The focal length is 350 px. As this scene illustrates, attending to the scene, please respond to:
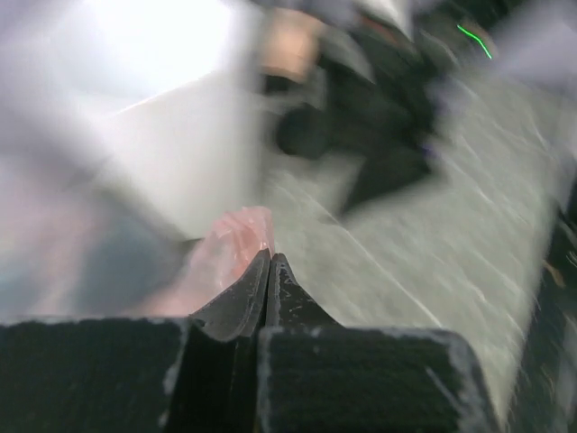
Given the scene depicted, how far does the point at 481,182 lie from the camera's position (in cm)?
60.3

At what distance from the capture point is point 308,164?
2.058ft

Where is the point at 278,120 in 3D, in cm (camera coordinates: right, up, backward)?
(-1.7, 18.2, -65.3)

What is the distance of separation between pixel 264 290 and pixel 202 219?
0.38 meters

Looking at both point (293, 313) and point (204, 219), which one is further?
point (204, 219)

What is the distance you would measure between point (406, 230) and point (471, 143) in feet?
0.71

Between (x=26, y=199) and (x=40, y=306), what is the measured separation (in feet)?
0.34

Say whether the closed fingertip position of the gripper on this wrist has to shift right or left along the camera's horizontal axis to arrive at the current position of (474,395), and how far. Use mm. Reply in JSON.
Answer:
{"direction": "right", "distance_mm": 22}

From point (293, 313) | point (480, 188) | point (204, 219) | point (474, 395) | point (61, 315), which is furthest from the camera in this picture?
point (480, 188)

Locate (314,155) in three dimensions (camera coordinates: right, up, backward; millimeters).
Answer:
(47, 112, -625)

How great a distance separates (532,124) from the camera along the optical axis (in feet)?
2.12

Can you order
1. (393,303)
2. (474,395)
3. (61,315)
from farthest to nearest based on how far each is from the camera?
(393,303), (61,315), (474,395)

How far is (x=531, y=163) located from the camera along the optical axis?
2.019 feet

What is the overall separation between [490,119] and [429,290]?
357 millimetres

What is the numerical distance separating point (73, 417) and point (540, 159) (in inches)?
29.97

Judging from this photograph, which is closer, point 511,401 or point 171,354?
point 171,354

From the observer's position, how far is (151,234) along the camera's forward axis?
461 mm

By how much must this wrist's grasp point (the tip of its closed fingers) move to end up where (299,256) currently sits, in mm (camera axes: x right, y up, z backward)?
(26, -42, -412)

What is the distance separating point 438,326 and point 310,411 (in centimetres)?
55.1

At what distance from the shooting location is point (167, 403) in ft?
0.10

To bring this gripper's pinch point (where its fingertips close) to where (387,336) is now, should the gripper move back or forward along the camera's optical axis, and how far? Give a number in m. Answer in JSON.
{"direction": "back", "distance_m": 0.116}

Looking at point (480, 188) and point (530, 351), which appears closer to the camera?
point (530, 351)

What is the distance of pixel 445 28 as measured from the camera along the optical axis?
0.22 m

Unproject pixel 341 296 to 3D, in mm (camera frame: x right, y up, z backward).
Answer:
(82, -118, -536)

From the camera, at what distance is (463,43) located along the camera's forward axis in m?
0.22

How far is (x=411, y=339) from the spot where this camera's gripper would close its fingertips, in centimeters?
11.8

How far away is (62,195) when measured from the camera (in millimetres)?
369
